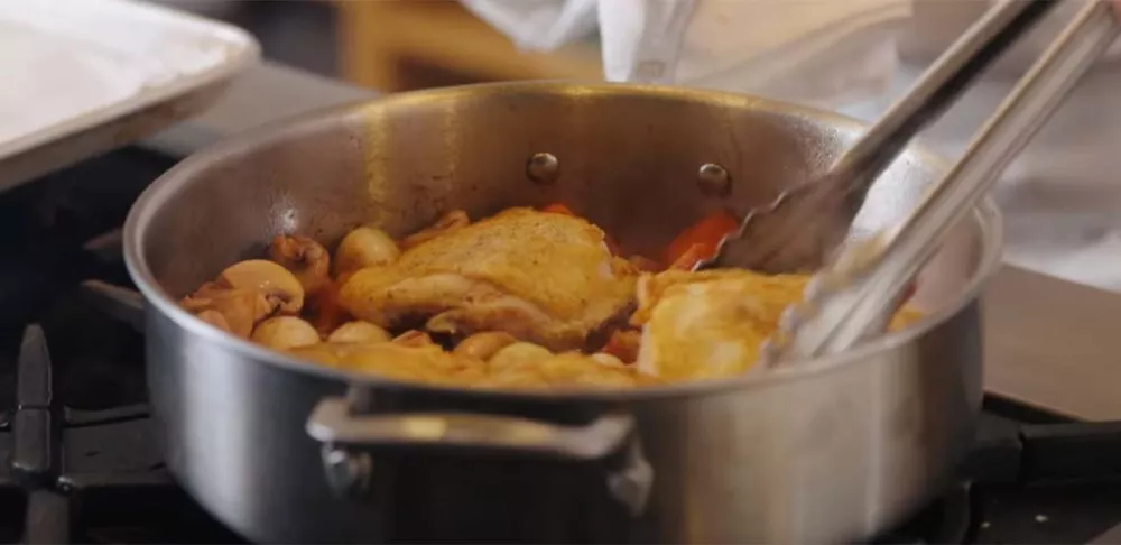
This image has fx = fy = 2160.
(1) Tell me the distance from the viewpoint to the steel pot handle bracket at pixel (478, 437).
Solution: Roughly 59.6 centimetres
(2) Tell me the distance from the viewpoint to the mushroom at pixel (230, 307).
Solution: Roughly 76.4 centimetres
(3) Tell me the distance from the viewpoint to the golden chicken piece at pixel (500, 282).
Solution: Roughly 77.8 centimetres
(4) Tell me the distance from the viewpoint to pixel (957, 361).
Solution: Roughly 67.2 centimetres
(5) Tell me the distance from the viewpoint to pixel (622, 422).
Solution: Roughly 60.9 centimetres
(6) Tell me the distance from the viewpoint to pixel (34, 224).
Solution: Roughly 91.3 centimetres
